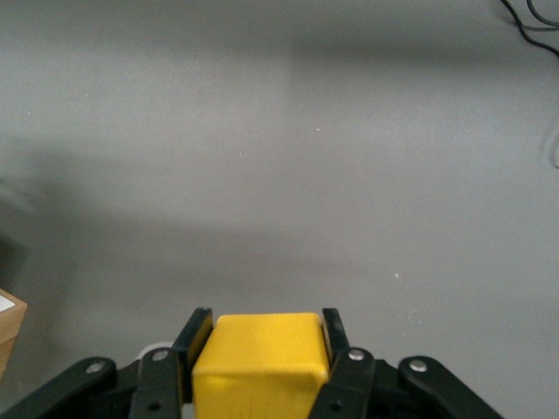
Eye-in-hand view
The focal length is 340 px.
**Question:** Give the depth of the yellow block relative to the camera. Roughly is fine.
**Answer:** The depth is 12 centimetres.

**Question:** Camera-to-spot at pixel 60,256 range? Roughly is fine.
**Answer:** Estimated at 63 centimetres.

